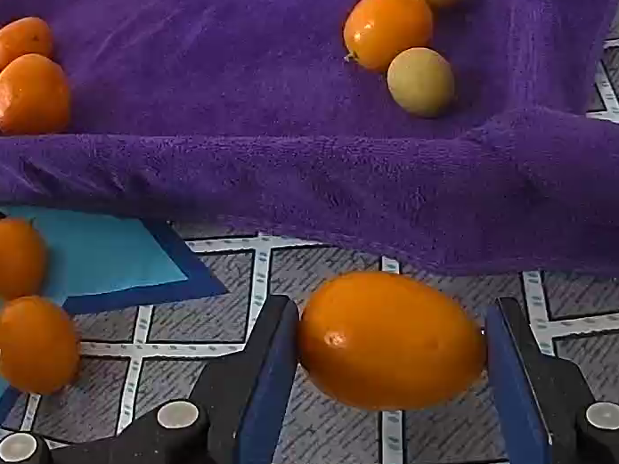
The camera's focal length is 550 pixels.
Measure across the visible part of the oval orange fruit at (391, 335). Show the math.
True size ≈ 3.0 cm
Opposite edges: (391, 273), (391, 411)
Size in the image = 411 − 273 = 138 px
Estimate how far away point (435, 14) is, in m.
0.235
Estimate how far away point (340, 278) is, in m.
0.119
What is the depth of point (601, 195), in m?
0.136
